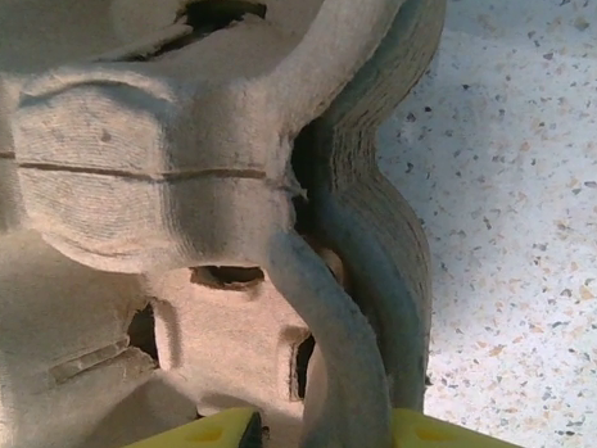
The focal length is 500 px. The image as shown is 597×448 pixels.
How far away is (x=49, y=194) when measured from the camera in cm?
8.8

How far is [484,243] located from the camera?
0.184 m

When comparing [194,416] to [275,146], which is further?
[194,416]

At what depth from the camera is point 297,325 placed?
0.126 m

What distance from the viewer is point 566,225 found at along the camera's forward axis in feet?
0.575

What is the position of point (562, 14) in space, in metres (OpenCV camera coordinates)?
(0.086, -0.068, 0.163)

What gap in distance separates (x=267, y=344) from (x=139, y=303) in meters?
0.038

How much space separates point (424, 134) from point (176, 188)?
0.401 feet

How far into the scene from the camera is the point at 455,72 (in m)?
0.175

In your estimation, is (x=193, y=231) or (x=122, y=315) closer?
(x=193, y=231)

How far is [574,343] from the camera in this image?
0.183 metres

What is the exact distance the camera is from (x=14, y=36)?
106 millimetres

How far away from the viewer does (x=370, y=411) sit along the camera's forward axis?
0.077 meters

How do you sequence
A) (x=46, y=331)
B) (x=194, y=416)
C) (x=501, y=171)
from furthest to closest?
(x=501, y=171)
(x=194, y=416)
(x=46, y=331)

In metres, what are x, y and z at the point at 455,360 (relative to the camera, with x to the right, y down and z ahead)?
(0.062, 0.054, 0.196)

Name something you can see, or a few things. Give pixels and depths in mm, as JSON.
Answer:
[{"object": "cardboard carrier", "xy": [153, 188], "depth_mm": 82}]

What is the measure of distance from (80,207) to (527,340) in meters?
0.166
